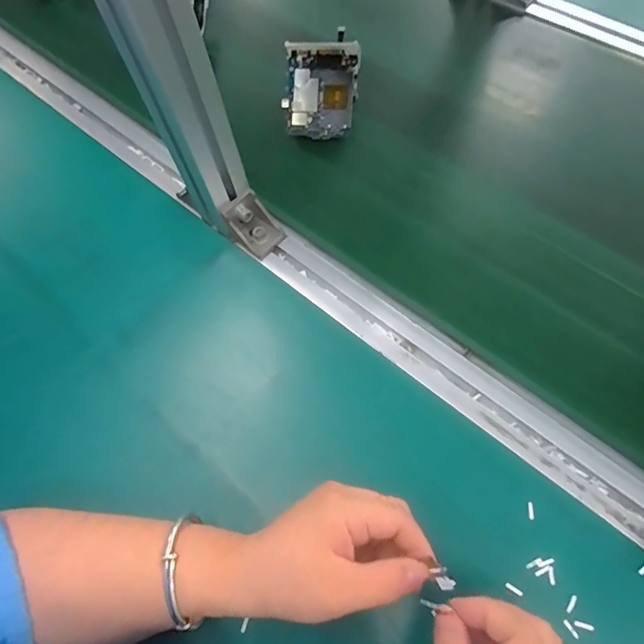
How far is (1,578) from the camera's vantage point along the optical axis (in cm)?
25.9

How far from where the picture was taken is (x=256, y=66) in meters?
0.958

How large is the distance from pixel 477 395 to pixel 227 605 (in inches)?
9.19

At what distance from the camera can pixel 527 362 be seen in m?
0.399

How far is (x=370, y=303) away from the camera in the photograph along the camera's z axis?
0.404 metres

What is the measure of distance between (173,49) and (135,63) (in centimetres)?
3.8

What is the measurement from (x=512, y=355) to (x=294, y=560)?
25.6 centimetres

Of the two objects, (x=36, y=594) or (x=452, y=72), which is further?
(x=452, y=72)

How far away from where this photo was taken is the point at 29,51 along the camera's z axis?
602mm

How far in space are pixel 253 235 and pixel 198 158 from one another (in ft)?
0.279

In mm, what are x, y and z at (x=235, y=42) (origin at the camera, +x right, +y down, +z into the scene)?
(-170, -554, 921)

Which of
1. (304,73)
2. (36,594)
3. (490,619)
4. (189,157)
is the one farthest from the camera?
(304,73)

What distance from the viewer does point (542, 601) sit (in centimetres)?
30.1

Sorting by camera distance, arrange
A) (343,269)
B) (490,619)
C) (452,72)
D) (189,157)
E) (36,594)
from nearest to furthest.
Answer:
(490,619)
(36,594)
(189,157)
(343,269)
(452,72)

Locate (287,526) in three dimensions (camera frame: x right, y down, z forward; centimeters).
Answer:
(-2.0, 12.0, 27.0)

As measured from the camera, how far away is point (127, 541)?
0.938 ft

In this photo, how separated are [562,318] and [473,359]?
10.2 cm

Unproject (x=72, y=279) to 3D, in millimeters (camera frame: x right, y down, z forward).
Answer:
(-295, -50, 550)

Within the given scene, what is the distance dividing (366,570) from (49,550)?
7.54 inches

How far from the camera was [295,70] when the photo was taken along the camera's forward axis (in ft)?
1.543

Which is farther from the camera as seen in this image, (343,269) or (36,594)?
(343,269)

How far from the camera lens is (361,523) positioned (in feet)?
0.858

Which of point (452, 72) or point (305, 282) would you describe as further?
point (452, 72)
